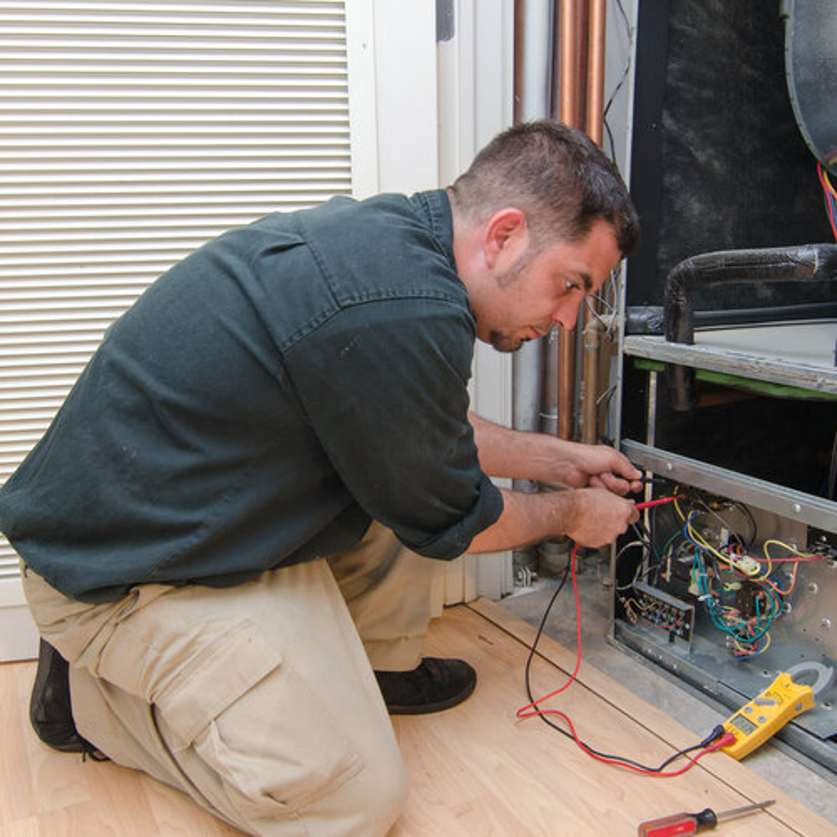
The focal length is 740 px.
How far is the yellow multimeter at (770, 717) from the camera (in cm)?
114.8
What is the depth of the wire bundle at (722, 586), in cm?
131.0
